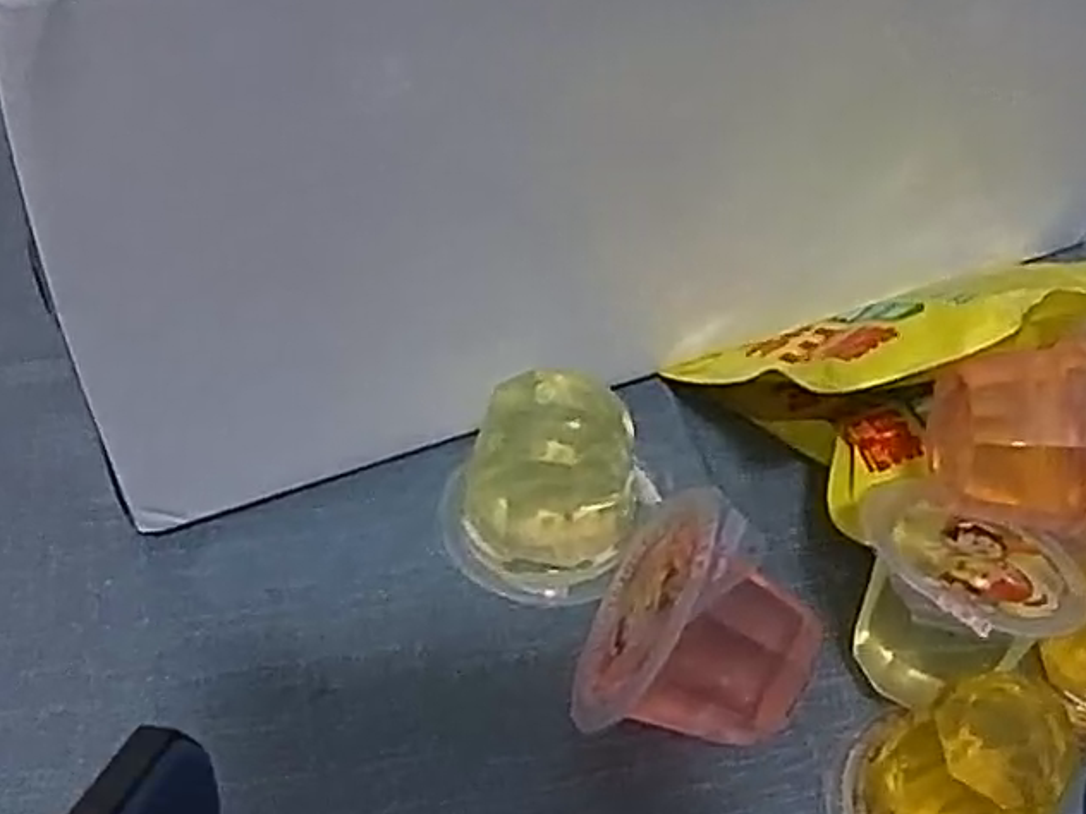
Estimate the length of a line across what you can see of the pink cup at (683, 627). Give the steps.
Actual size: about 3.8 cm
Edge pixels: (609, 592), (804, 685)
Size in pixels = sqrt((804 - 609)^2 + (685 - 592)^2) = 216 px
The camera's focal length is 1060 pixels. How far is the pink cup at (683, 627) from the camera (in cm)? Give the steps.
Depth = focal length * actual size / size in pixels = 1060 * 3.8 / 216 = 18.6 cm
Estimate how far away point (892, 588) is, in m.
0.184
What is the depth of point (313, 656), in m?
0.189
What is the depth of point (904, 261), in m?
0.271
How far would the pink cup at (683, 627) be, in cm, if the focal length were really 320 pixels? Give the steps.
Depth = focal length * actual size / size in pixels = 320 * 3.8 / 216 = 5.6 cm
